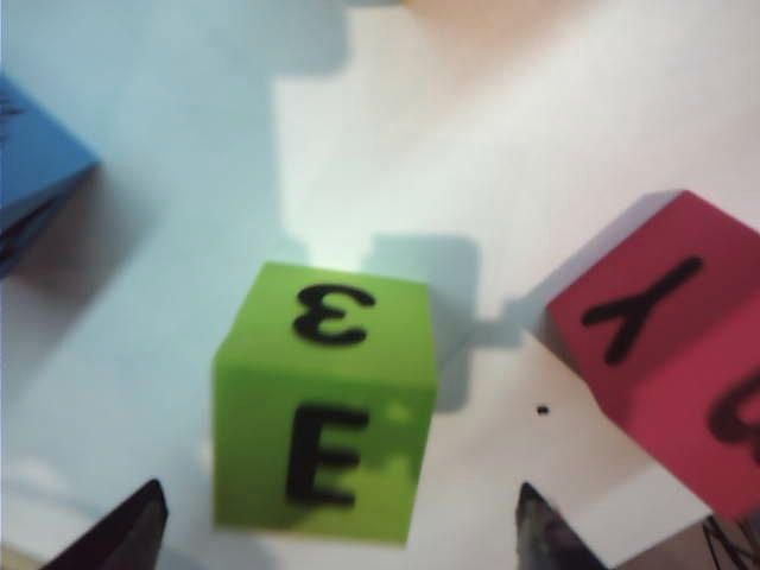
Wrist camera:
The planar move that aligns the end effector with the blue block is 7 cm left and 4 cm up.
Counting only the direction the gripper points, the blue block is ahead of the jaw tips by 6 cm.
